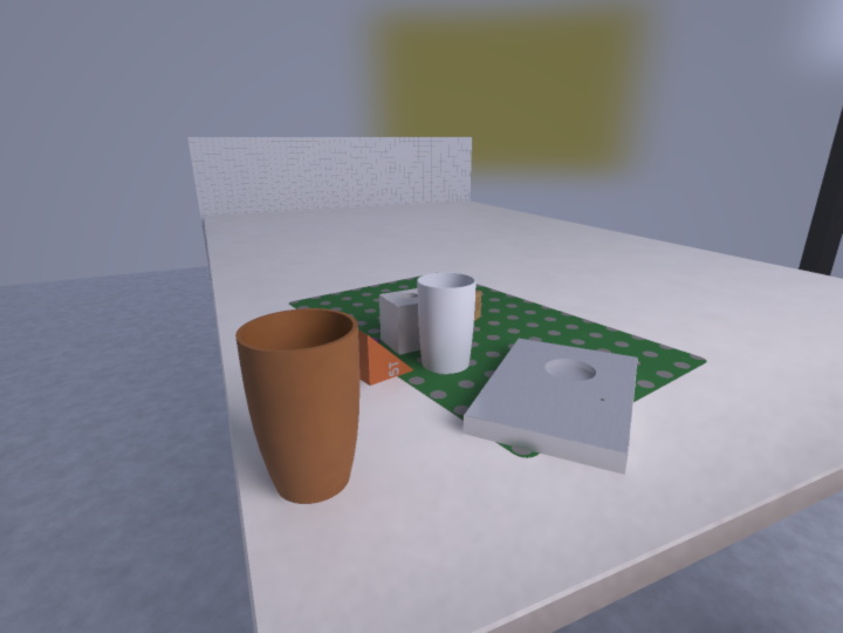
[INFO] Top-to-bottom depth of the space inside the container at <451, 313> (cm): 9.3
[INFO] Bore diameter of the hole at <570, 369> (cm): 5.2
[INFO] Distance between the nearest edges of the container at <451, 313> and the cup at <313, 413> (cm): 16.1
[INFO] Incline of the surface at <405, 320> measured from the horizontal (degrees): 90
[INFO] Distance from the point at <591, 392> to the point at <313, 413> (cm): 27.7
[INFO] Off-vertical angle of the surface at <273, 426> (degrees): 4
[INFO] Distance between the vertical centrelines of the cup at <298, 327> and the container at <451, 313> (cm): 23.4
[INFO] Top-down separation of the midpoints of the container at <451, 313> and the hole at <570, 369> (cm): 14.1
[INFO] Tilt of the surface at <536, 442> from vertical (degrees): 0
